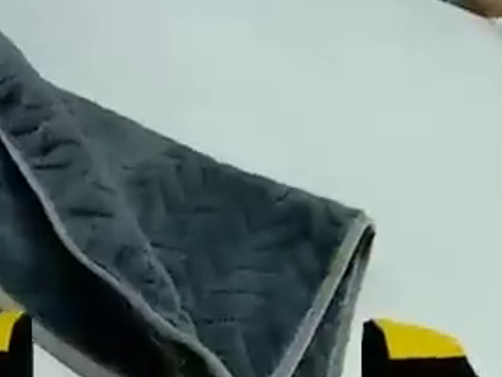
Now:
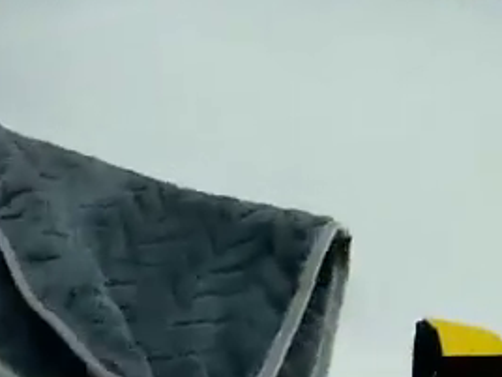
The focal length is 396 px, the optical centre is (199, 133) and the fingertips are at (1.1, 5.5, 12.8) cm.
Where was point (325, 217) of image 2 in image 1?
[356, 209]
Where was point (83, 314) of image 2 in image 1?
[135, 273]
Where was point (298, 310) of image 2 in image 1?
[329, 292]
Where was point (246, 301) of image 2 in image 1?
[280, 277]
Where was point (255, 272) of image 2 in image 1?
[290, 253]
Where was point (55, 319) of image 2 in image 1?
[106, 275]
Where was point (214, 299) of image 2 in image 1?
[252, 273]
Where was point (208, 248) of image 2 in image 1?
[244, 224]
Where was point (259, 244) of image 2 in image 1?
[296, 227]
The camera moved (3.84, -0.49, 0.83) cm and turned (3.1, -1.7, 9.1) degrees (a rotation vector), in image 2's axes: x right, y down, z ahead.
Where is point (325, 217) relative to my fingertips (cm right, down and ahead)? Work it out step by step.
Same point in image 1: (356, 209)
Lens distortion: too large to triangulate
Depth by eye: about 20.2 cm
Right of the camera: about 6.8 cm
Down from the camera: about 4.5 cm
From the fingertips = (right, down, depth) - fingertips = (6.8, 4.5, 20.2) - (1.1, 5.5, 12.8) = (5.7, -1.0, 7.4) cm
Between the fingers? no
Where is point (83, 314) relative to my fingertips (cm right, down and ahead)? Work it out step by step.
Same point in image 1: (135, 273)
Lens distortion: too large to triangulate
Depth by eye: about 15.6 cm
Right of the camera: about -5.1 cm
Down from the camera: about 7.9 cm
From the fingertips = (right, down, depth) - fingertips = (-5.1, 7.9, 15.6) - (1.1, 5.5, 12.8) = (-6.2, 2.4, 2.8) cm
Between the fingers? no
